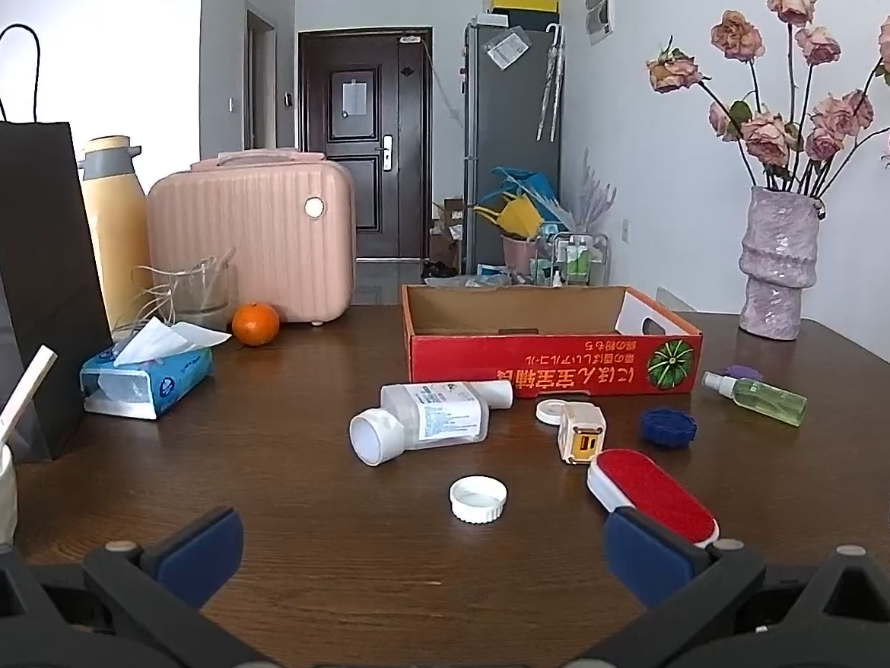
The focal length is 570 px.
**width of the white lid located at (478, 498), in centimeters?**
4.1 cm

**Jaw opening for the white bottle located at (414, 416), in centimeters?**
6.0 cm

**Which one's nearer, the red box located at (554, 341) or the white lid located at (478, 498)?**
the white lid

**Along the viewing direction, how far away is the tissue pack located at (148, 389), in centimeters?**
52.9 cm

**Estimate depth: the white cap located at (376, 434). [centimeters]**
45.7 cm

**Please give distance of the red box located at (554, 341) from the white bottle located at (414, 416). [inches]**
7.2 in

